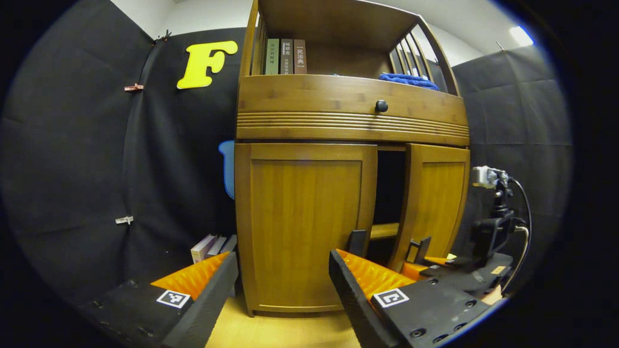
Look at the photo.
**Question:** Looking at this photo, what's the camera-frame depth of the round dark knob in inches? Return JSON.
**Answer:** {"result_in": 13.3}

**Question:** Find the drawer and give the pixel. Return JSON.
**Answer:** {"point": [350, 108]}

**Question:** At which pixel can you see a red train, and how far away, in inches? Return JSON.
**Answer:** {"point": null, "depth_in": null}

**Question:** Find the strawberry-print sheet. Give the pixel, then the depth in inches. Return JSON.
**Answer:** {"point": null, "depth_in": null}

